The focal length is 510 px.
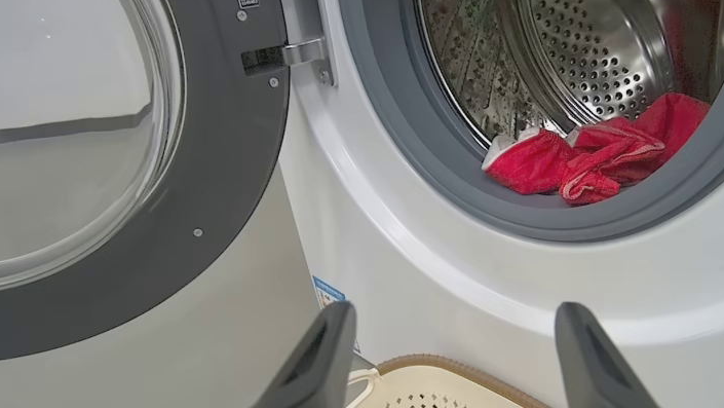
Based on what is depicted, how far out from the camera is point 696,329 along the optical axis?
29.9 centimetres

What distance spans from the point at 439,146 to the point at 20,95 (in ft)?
1.059

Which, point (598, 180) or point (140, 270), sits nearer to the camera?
point (598, 180)

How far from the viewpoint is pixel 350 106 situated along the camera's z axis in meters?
0.511

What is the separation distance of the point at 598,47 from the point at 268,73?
1.457 feet

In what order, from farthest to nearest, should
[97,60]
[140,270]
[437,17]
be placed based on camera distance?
[437,17] > [140,270] > [97,60]

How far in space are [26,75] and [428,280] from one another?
1.168ft

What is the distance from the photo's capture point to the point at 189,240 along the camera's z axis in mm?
498

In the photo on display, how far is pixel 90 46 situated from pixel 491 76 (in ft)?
1.576

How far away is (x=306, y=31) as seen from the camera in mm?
492

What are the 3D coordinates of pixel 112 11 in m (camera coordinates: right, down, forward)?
(-0.177, -0.135, 0.407)

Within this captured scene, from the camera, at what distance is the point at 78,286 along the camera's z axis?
0.468 meters

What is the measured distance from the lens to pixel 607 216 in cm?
33.5

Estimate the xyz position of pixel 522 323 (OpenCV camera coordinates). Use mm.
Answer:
(141, 105, 423)

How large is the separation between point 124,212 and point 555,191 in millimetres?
374

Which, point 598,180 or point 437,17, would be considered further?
point 437,17

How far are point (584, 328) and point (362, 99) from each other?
427mm

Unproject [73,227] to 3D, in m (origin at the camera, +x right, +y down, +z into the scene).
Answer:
(-0.242, 0.022, 0.461)

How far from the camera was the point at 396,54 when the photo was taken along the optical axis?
48.3 centimetres

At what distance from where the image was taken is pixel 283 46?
1.583ft

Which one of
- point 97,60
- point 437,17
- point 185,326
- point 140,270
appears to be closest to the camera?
point 97,60

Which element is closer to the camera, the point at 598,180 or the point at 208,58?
the point at 598,180

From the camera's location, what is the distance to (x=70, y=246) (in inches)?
18.13
